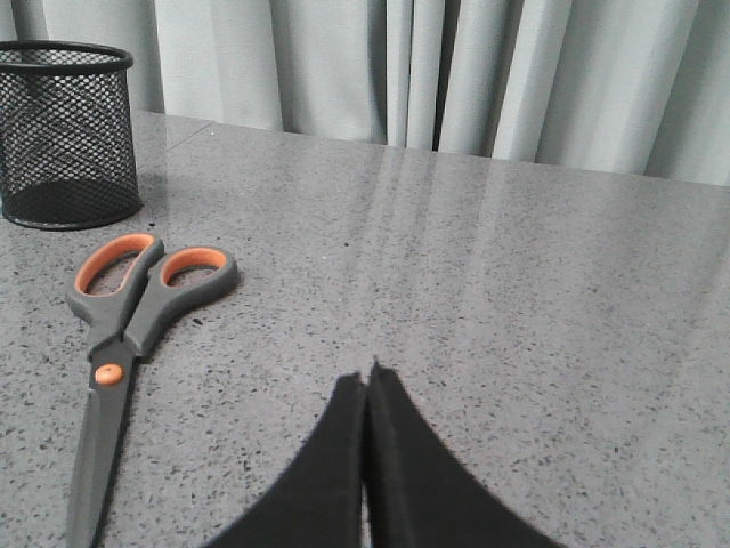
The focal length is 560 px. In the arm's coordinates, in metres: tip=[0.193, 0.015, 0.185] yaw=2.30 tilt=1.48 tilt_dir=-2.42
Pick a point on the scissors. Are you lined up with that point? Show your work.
Scissors: at (128, 319)
Going straight down, the gripper lands: below the image
Error right in the image ≈ -0.104 m
Error up in the image ≈ 0.129 m
Image right, in the arm's axes = (cos(yaw), sin(yaw)) = (cos(2.30), sin(2.30)) = (-0.666, 0.746)
Image up, in the arm's axes = (-sin(yaw), cos(yaw)) = (-0.746, -0.666)
Move = error right * image right + error up * image up = -0.104 * (-0.666, 0.746) + 0.129 * (-0.746, -0.666) = (-0.027, -0.163) m
New position = tip + move = (0.193, 0.015) + (-0.027, -0.163) = (0.166, -0.148) m
Distance to move = sqrt((-0.027)^2 + (-0.163)^2) = 0.165 m
Lined up (within 0.02 m)? 0.165 >= 0.02, so no
